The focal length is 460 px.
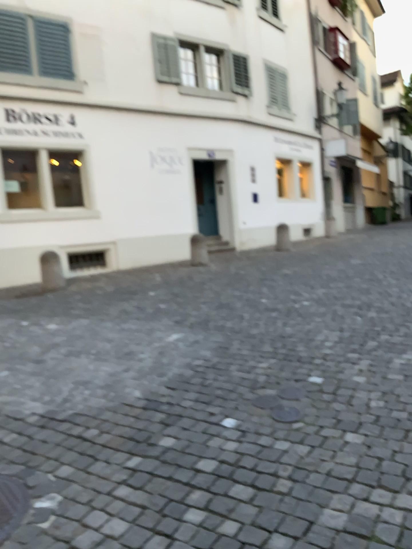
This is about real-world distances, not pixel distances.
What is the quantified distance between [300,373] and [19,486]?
189 cm

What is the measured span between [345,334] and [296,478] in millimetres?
2007

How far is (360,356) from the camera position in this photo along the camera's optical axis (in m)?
3.45

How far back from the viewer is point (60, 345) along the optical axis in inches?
172

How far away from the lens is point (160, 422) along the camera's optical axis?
9.04 ft

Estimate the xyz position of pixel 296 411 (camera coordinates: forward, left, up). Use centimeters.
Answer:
(272, -53, -84)

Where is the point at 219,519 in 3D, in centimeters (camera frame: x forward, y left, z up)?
(193, -6, -104)

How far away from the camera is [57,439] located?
106 inches

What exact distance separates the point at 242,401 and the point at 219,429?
36 cm

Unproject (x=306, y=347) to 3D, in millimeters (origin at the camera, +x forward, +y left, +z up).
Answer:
(3721, -816, -634)

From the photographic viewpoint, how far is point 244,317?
15.5ft

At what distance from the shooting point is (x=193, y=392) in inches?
123

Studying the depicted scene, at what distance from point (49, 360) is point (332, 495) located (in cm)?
277

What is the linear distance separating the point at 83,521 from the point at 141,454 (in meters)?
0.50

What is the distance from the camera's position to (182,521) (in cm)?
194

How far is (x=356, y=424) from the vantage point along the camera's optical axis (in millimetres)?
2514

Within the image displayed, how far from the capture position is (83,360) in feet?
12.9
